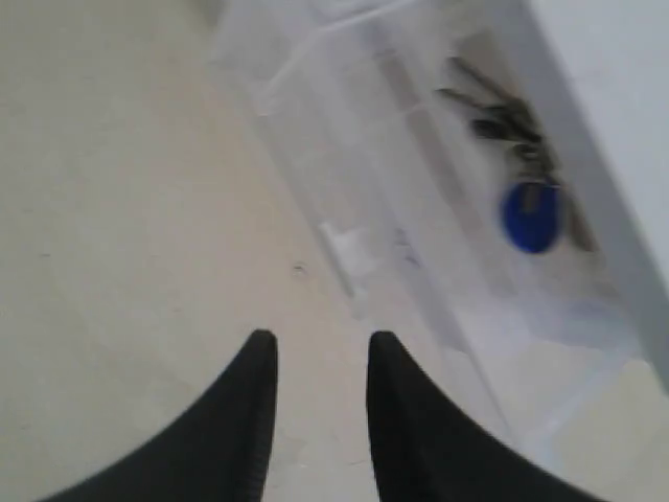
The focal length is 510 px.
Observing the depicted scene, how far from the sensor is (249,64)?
35.3cm

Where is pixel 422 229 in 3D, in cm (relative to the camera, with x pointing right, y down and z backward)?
(6.8, 0.0, -39.1)

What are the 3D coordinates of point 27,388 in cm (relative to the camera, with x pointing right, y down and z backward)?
(-17.3, 9.0, -29.5)

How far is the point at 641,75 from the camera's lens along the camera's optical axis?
165 millimetres

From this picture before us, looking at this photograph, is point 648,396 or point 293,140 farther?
point 648,396

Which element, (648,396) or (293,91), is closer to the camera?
(293,91)

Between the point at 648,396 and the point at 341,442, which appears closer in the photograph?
the point at 341,442

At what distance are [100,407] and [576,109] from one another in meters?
0.296

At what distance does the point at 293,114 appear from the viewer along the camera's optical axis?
14.45 inches

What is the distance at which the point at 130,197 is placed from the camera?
32.3 cm

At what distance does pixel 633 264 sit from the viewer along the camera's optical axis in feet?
0.525

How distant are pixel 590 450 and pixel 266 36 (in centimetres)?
42.5

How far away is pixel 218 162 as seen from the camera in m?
0.348

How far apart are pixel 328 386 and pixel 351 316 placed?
0.051 meters

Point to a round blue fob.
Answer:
(532, 217)

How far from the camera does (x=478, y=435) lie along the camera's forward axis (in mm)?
77

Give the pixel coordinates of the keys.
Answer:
[507, 119]

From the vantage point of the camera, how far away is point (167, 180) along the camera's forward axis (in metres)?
0.334
